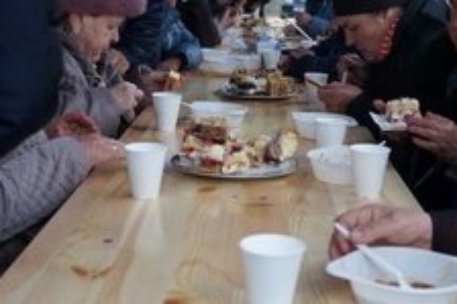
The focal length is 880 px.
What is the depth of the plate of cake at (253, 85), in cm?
402.7
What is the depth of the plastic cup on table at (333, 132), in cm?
285.7
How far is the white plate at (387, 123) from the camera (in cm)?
286.3
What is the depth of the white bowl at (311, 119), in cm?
309.2
